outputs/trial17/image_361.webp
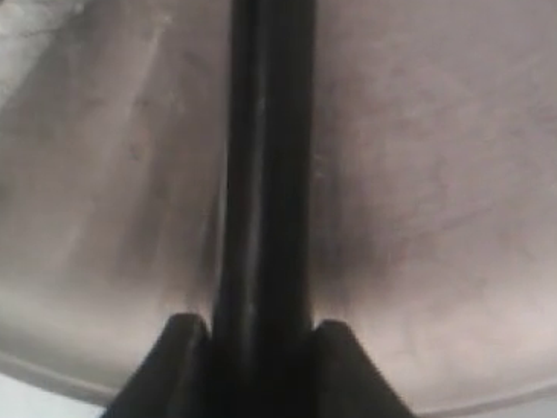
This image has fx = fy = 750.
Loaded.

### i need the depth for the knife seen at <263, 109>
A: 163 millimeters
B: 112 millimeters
B

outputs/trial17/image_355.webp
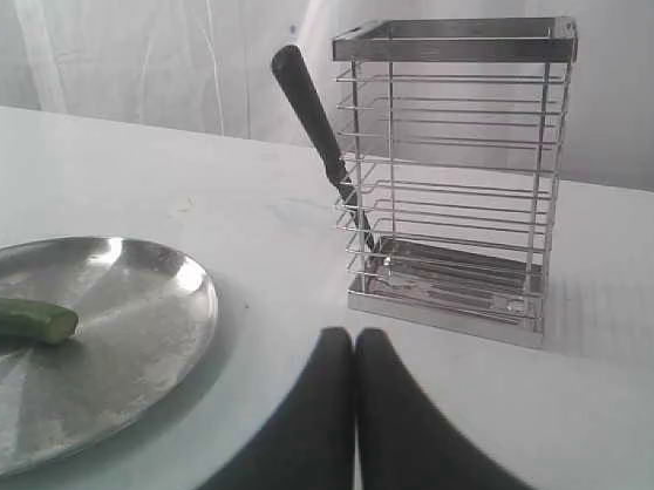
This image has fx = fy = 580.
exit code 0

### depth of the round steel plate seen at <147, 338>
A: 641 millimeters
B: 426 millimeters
B

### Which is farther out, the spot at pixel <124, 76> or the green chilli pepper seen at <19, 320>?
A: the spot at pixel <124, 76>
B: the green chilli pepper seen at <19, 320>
A

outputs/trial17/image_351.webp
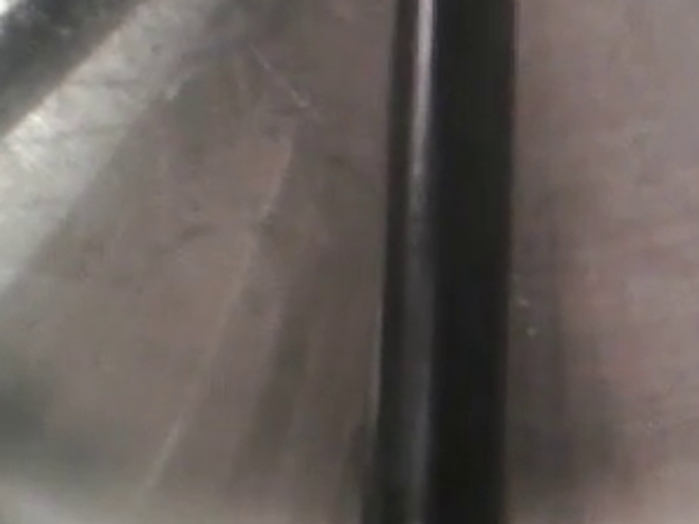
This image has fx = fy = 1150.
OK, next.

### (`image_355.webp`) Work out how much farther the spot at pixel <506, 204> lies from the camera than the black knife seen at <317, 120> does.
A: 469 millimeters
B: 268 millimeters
B

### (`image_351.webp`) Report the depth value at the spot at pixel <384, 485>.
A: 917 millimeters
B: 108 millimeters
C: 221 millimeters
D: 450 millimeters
B

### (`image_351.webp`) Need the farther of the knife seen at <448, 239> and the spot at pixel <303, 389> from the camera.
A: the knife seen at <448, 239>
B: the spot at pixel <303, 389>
B

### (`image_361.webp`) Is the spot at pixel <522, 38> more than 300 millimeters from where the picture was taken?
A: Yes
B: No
B

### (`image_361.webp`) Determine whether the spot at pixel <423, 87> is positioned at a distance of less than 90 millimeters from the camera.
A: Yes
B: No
B

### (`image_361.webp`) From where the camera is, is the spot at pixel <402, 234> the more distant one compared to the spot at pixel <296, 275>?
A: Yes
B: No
A

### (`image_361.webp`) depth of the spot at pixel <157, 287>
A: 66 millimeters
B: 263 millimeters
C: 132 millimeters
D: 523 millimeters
C

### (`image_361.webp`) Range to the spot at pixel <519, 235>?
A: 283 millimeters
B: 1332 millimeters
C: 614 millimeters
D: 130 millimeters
D

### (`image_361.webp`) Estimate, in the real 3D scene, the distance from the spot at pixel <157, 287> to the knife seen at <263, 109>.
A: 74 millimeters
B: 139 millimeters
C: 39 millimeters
C

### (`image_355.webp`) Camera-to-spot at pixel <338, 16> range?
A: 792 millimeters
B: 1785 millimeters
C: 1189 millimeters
A

